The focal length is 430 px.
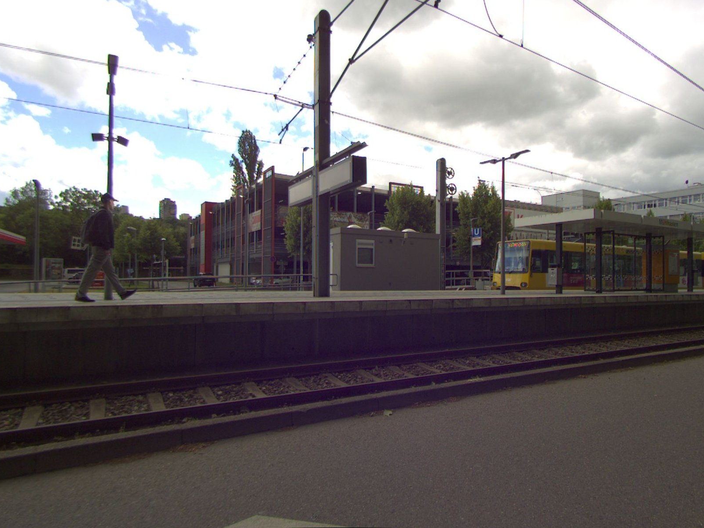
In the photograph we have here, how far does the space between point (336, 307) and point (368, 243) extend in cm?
1054

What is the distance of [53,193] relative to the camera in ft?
259

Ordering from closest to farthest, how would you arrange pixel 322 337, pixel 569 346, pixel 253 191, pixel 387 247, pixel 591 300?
pixel 322 337, pixel 569 346, pixel 591 300, pixel 387 247, pixel 253 191

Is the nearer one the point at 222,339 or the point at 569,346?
the point at 222,339

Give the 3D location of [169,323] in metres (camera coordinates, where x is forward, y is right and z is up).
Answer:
(7.21, -3.07, -0.96)

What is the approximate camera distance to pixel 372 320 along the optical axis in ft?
30.5

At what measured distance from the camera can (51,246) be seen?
73.1 metres

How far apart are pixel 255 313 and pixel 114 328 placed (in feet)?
7.22

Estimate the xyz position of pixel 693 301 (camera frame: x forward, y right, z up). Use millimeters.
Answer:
(17409, 13527, -1417)

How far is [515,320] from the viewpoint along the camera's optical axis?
11.8 m

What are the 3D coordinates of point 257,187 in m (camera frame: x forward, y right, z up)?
(49.60, -10.90, 8.41)

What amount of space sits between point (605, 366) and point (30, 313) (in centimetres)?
842

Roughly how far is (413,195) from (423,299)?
3059 cm

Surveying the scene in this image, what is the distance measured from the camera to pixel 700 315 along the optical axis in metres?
17.7

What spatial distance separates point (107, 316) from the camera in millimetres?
6157

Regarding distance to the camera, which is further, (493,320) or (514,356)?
(493,320)

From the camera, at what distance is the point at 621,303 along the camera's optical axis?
575 inches

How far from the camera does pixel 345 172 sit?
29.3ft

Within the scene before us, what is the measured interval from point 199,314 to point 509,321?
8233 millimetres

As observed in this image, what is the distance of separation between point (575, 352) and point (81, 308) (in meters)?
8.44

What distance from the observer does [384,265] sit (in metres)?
18.8

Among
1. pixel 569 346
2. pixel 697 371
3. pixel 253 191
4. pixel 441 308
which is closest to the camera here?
pixel 697 371

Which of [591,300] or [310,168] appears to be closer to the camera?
[310,168]
